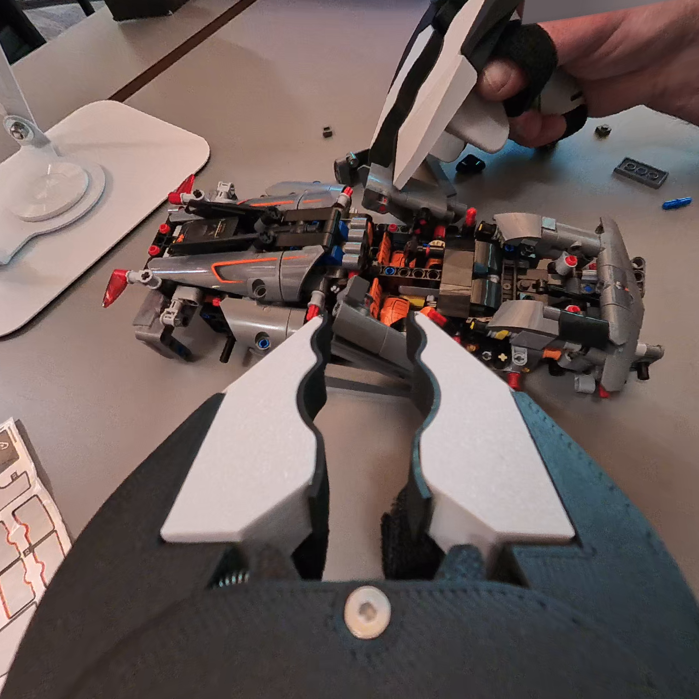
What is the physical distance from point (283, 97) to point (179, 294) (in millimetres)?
253

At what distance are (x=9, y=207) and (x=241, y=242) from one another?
241 mm

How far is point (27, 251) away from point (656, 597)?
0.391 m

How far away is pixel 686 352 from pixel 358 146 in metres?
0.272

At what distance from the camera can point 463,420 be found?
83mm

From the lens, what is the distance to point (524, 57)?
182mm

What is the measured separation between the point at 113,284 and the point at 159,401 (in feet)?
0.239

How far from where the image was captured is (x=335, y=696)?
42 mm

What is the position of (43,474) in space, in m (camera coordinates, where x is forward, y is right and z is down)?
(0.218, -0.171, 0.071)

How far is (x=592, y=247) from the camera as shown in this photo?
182mm

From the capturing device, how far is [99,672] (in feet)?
0.148

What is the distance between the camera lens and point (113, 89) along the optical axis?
0.391m

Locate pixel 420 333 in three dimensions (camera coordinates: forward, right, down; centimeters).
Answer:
(11.8, 2.3, -0.5)

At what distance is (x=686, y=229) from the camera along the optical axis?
0.233 metres

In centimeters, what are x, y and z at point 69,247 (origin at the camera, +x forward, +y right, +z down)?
(29.2, -20.8, -7.6)

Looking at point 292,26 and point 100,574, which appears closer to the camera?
point 100,574

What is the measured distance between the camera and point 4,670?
0.176 metres

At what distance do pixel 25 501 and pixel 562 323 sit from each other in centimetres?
28.8

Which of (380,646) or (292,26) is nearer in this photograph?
(380,646)

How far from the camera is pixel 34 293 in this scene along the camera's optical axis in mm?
276
